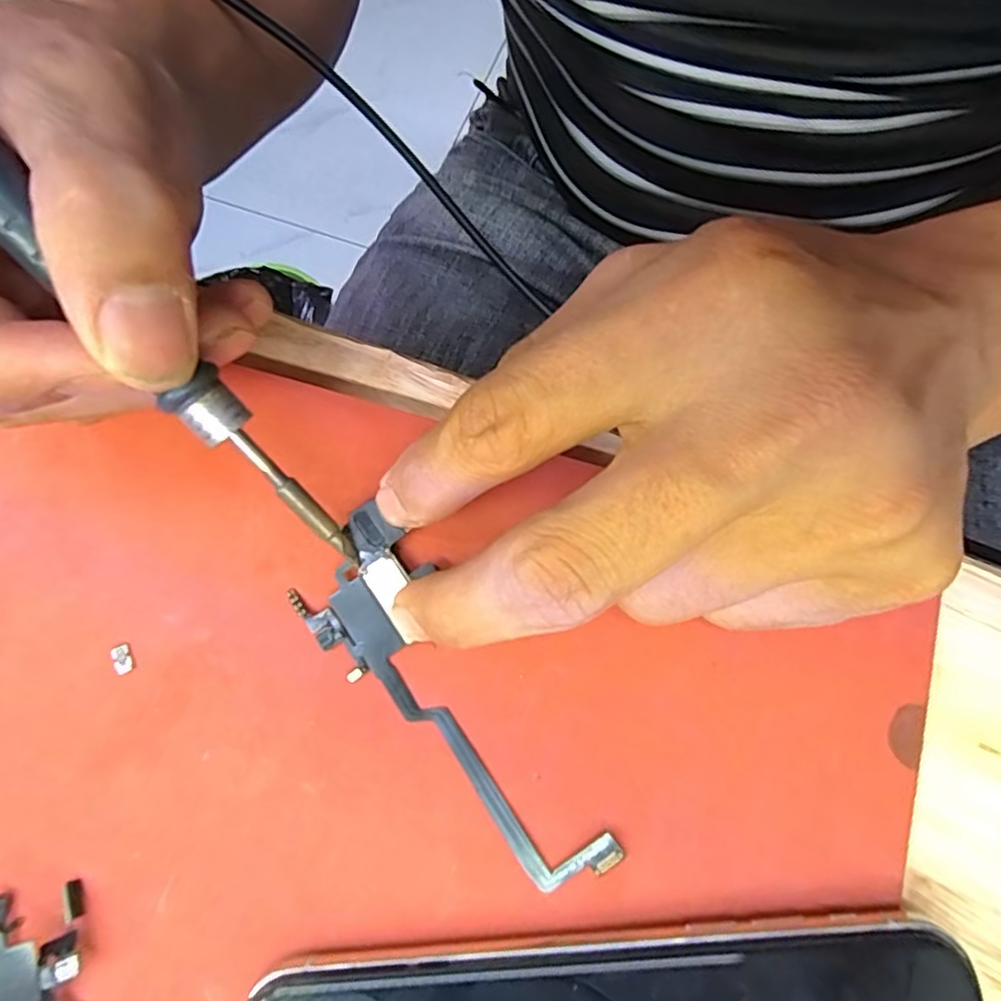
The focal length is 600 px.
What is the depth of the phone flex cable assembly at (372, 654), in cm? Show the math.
Edges: (342, 530), (610, 869)
True size ≈ 9.9 cm
Size in the image = √((610 − 342)² + (869 − 530)²) = 432 px
Depth = focal length × true size ÷ size in the image = 600 × 9.9 ÷ 432 = 13.8 cm
